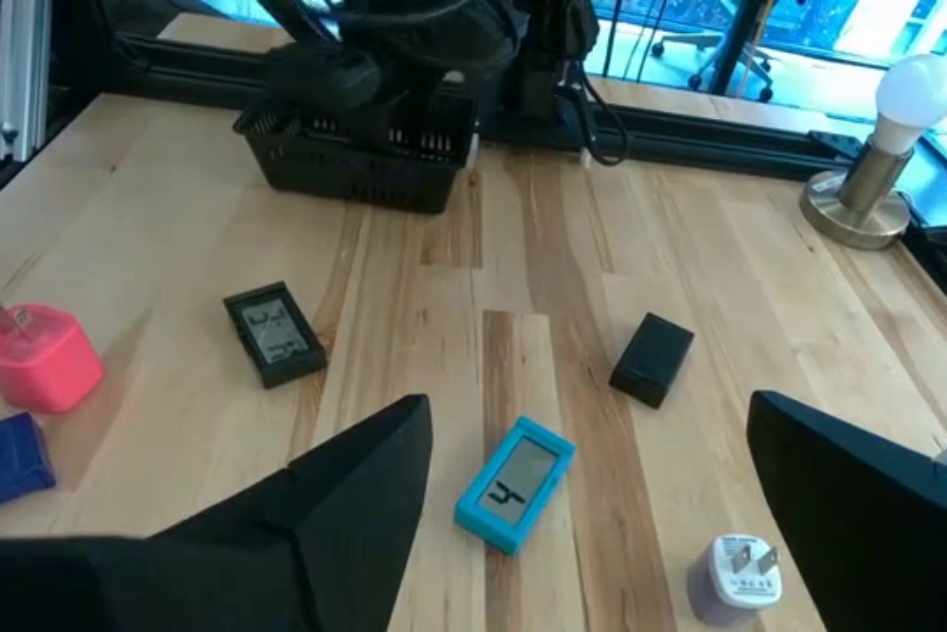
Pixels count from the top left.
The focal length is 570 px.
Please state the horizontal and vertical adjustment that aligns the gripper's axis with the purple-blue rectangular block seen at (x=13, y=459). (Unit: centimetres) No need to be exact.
left 24, down 9
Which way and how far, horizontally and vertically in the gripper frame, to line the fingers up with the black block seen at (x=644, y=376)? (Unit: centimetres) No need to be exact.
right 5, down 10
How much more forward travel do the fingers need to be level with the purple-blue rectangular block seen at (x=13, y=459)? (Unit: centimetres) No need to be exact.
11
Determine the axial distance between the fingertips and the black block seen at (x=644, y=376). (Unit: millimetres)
214
